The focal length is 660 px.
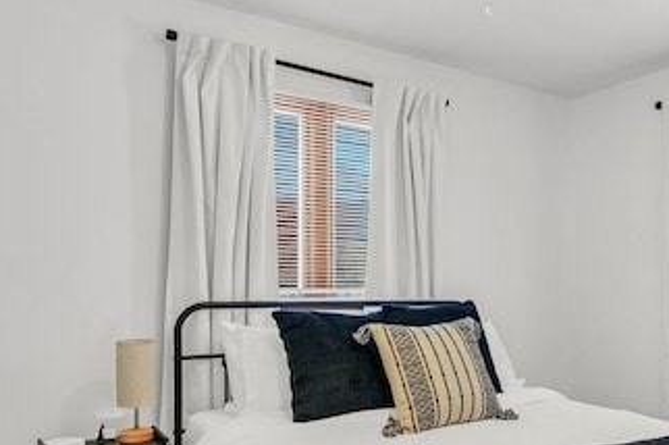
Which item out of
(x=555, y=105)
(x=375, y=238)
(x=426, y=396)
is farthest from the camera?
(x=555, y=105)

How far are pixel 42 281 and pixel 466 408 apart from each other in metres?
1.86

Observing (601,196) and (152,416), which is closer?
(152,416)

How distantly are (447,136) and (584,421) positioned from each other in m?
2.14

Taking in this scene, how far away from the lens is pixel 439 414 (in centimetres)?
242

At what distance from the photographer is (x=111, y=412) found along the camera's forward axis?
2.85 m

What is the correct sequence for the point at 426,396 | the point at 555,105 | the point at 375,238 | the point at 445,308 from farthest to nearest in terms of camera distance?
the point at 555,105, the point at 375,238, the point at 445,308, the point at 426,396

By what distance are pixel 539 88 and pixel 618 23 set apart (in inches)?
44.7

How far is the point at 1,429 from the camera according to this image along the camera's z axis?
2.94 meters

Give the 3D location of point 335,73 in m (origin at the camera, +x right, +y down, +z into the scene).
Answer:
(0.03, -0.79, 3.73)

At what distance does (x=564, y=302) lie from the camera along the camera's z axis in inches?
174

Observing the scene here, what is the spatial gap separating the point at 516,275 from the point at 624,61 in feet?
4.87

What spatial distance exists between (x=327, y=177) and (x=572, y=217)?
1.86m

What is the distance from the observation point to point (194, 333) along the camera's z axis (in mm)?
3182

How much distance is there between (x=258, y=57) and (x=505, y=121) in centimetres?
174

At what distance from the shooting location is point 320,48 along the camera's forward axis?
373 cm

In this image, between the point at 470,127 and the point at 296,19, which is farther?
the point at 470,127

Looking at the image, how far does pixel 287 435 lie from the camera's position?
7.79 ft

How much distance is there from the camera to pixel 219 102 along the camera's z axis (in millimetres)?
3339

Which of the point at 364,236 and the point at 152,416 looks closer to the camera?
the point at 152,416

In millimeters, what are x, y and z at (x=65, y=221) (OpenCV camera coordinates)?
(-1118, 12, 3123)

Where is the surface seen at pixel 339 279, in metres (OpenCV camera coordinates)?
(0.04, 0.32, 3.65)

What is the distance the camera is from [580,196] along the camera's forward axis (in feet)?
14.5
